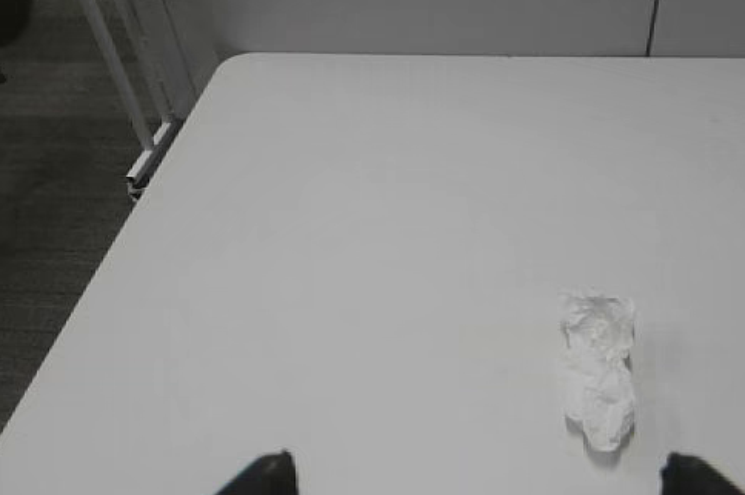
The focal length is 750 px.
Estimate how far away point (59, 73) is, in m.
2.009
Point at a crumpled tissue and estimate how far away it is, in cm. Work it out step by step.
Position in the image: (599, 368)
Edge pixels: (596, 295), (599, 453)
Span in the image = sqrt((599 - 596)**2 + (453 - 295)**2) = 158 px
Physical span ~ 9.1 cm
Depth = focal length * physical span / span in the image = 750 * 9.1 / 158 = 43.2 cm
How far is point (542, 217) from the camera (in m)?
0.537
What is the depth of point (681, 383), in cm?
43.5
